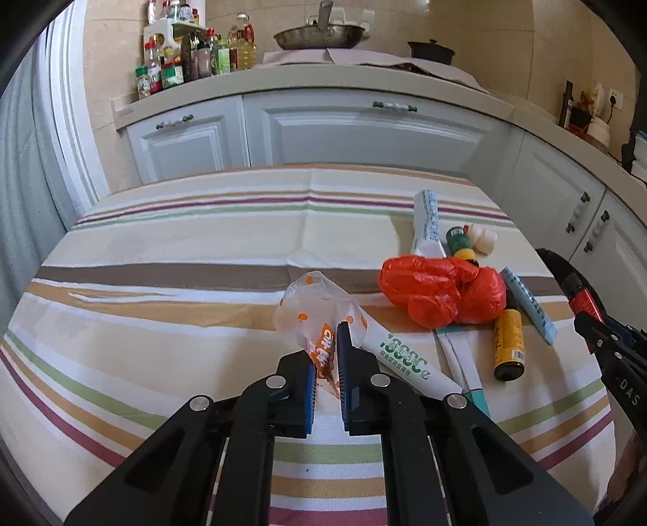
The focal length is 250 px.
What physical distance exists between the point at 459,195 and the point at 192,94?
65.8 centimetres

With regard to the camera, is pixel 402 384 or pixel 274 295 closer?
pixel 402 384

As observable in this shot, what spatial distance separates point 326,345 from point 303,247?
5.03 inches

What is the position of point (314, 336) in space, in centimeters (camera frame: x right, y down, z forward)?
(-0.6, 3.2, 11.9)

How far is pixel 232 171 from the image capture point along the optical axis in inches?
14.47

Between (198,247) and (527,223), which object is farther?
(527,223)

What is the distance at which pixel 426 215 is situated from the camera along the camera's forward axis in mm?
226

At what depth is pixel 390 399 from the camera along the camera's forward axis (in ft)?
0.226

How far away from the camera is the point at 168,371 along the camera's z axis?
135 millimetres

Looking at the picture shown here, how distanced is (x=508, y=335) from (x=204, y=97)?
73.6 centimetres

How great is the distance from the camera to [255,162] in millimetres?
635

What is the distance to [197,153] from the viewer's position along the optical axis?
57.6cm

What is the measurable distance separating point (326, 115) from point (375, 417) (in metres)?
0.659

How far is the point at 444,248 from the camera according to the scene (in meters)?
0.226

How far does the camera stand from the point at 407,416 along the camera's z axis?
2.38 inches

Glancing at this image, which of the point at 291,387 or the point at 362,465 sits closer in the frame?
the point at 291,387

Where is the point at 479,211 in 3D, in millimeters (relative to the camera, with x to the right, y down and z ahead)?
(216, -85, 296)

